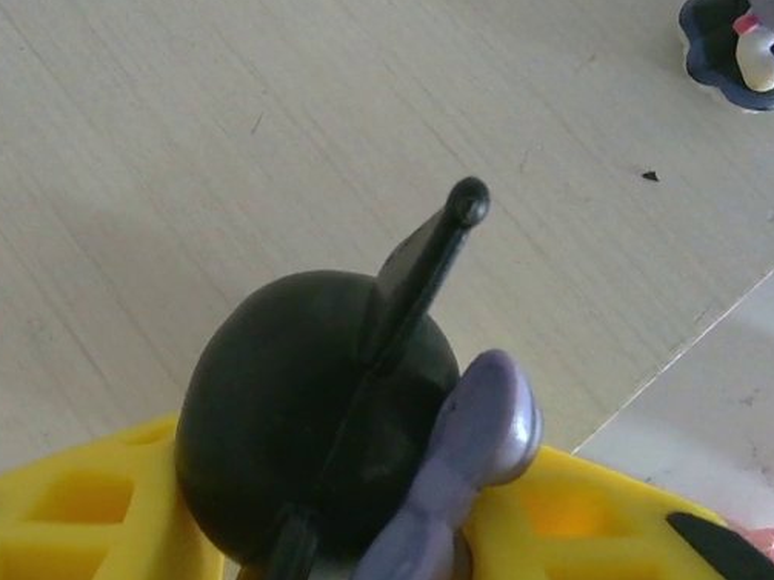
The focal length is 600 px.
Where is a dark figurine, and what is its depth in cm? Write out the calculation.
Position in the image: (311, 450)
Edge pixels: (176, 464), (525, 382)
Apparent size = √((525 − 176)² + (464 − 382)²) = 359 px
Physical size ≈ 4.1 cm
Distance = focal length × physical size / apparent size = 600 × 4.1 / 359 = 6.9 cm
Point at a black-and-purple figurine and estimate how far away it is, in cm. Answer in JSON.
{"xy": [748, 30], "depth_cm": 10.1}
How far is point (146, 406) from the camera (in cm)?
10.5
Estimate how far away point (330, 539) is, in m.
0.069
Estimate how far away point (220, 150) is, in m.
0.115
